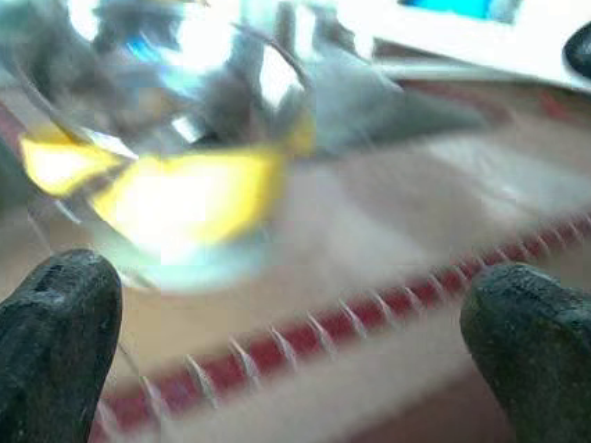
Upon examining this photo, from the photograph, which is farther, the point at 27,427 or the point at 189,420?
the point at 189,420

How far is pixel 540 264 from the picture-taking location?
1.148 feet

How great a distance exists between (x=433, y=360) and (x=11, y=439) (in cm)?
28.7

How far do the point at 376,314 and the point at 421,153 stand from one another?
235 millimetres

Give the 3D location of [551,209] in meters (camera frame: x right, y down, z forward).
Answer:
(0.178, -0.008, 0.403)

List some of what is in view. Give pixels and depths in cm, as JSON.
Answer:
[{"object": "yellow bowl", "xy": [174, 196], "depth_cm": 24.5}]

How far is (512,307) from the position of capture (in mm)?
89

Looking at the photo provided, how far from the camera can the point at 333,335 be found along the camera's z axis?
25.4 cm

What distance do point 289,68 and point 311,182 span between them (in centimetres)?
10.3

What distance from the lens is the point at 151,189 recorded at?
0.793ft

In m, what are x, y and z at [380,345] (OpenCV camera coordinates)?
(0.041, 0.061, 0.275)

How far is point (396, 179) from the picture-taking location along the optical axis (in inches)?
16.52

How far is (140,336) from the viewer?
228 millimetres

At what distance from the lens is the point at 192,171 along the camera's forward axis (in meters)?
0.240

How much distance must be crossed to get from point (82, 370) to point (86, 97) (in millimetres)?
226

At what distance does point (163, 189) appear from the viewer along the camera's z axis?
0.794ft

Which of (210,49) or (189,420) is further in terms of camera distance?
(210,49)

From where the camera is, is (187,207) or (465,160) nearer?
(187,207)
